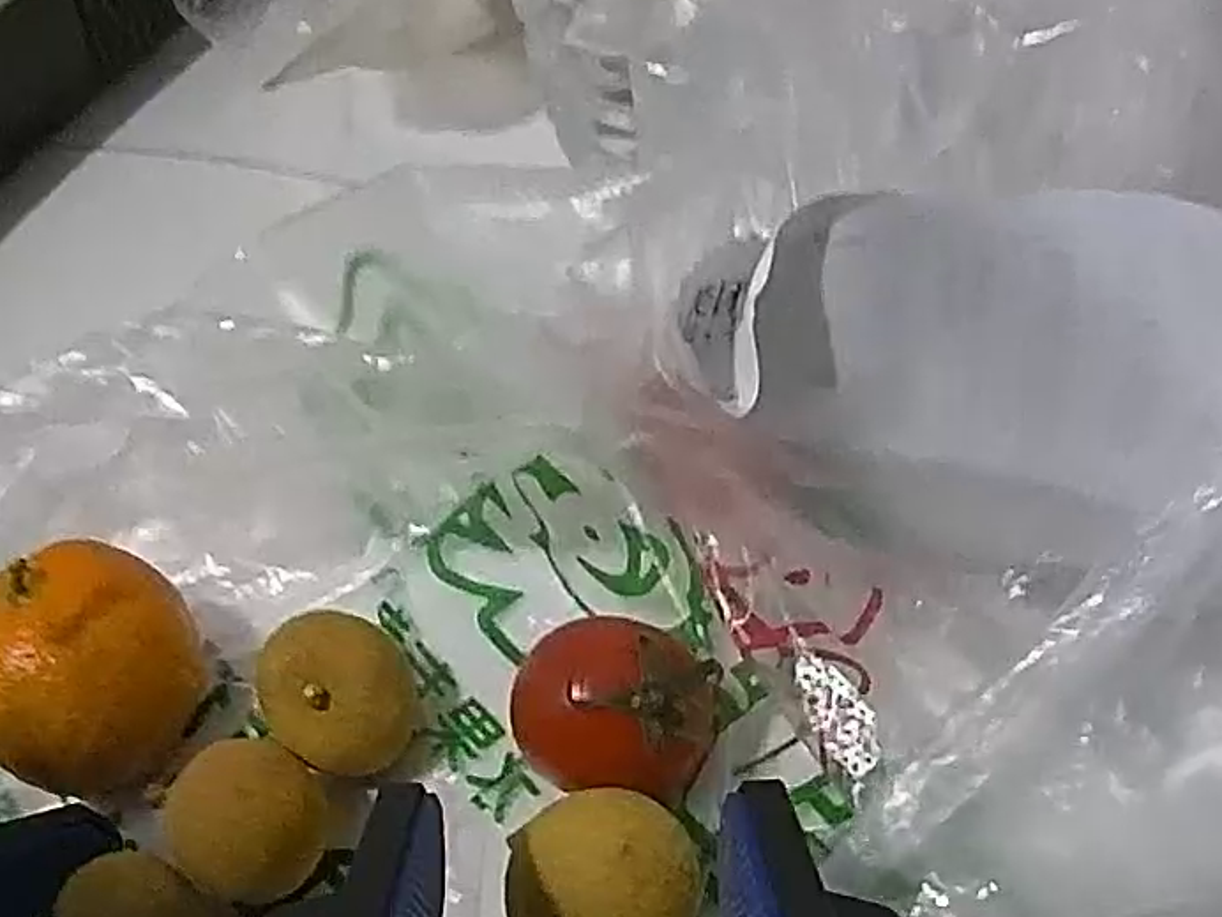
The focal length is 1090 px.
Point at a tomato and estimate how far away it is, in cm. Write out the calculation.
Position in the image: (608, 702)
Edges: (509, 693), (717, 719)
Apparent size = √((717 - 509)² + (719 - 693)²) = 210 px
Actual size ≈ 2.8 cm
Depth = focal length · actual size / apparent size = 1090 · 2.8 / 210 = 14.5 cm
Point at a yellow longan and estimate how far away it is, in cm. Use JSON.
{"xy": [603, 873], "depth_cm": 12.7}
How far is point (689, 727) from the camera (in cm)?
14.1
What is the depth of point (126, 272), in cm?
31.3
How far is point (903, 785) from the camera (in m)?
0.135
